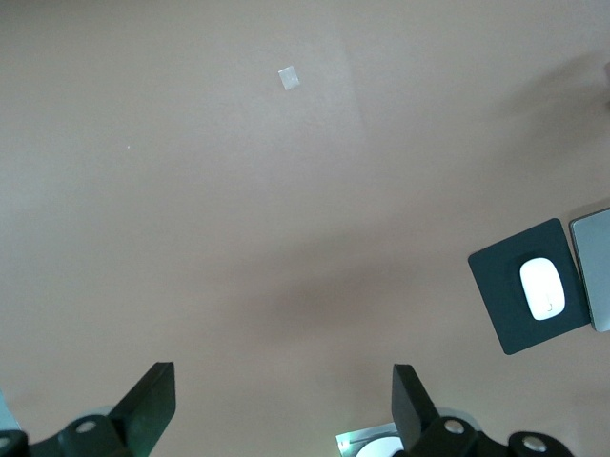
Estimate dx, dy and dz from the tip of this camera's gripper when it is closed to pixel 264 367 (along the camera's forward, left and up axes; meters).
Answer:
(0.506, 0.069, -0.184)

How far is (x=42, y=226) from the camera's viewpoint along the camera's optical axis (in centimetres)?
62.1

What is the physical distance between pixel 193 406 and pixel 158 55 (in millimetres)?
611

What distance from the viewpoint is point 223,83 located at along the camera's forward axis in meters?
0.570

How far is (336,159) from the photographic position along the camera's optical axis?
0.590 m

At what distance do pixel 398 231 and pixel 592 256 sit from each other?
12.79 inches

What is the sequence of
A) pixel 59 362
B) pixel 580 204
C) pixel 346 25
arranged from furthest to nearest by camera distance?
pixel 59 362, pixel 580 204, pixel 346 25

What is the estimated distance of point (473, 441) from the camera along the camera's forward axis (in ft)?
0.323

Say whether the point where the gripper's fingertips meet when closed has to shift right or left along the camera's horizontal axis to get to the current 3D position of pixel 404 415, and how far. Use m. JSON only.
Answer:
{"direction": "right", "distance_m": 0.044}

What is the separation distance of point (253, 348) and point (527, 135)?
1.902 ft

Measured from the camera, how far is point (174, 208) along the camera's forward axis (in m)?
0.612

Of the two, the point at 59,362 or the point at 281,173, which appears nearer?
the point at 281,173

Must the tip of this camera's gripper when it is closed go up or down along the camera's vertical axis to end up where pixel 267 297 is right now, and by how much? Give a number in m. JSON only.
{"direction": "down", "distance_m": 0.050}

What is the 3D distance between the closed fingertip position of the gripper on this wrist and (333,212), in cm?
45.7

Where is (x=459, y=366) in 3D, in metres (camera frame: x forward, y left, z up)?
(0.663, -0.274, -0.241)

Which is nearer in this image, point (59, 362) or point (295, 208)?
point (295, 208)

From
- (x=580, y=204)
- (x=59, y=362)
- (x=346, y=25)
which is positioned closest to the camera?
(x=346, y=25)

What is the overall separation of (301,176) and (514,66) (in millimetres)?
365

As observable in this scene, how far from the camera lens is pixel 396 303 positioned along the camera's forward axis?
2.098 ft

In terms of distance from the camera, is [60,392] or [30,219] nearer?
[30,219]

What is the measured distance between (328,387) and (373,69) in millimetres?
550

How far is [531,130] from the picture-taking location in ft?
1.888

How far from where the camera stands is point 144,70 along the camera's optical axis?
567 mm

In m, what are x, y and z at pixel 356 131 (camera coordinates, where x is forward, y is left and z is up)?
(0.581, -0.077, 0.159)

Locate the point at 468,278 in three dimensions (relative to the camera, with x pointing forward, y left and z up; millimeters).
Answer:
(628, -274, -78)

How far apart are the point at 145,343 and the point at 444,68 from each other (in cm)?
68.3

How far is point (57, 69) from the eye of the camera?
1.863 feet
